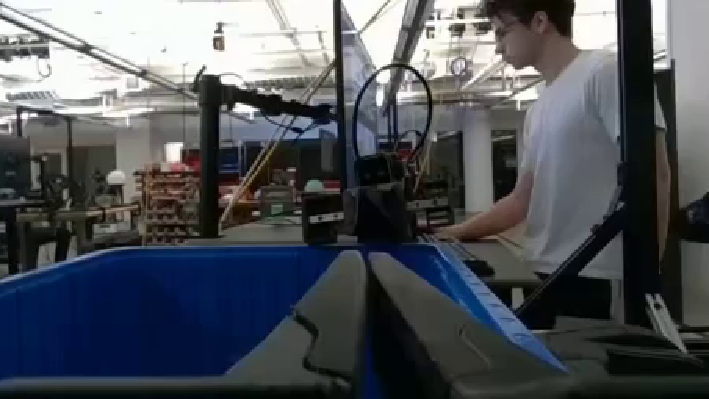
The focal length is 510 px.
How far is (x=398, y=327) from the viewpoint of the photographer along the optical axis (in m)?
0.08

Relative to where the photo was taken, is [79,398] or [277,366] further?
[277,366]

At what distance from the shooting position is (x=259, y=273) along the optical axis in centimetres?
59.4

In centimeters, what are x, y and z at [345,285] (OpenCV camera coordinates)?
(-0.2, 1.5, 8.7)

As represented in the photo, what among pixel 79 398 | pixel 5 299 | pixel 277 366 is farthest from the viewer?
pixel 5 299

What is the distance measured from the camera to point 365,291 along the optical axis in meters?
0.09

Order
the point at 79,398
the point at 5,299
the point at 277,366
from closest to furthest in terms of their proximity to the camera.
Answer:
1. the point at 79,398
2. the point at 277,366
3. the point at 5,299

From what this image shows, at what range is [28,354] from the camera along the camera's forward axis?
47.8 cm

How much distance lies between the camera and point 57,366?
51.8cm

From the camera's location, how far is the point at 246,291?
59.8 cm

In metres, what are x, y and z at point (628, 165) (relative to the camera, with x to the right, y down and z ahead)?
(0.368, -0.047, 0.707)

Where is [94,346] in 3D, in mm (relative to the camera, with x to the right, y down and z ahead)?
(-310, 175, 584)

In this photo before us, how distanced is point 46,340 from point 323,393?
0.58 metres

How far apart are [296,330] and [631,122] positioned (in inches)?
29.31

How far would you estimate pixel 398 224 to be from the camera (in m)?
0.62

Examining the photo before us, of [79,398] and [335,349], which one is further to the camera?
[335,349]

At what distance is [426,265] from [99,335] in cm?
39.5

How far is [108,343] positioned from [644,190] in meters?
0.72

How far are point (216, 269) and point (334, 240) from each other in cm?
14.6

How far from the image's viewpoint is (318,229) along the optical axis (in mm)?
628

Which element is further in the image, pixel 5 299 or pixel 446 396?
pixel 5 299

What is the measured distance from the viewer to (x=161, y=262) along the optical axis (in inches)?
24.18

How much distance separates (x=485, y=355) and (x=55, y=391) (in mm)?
48
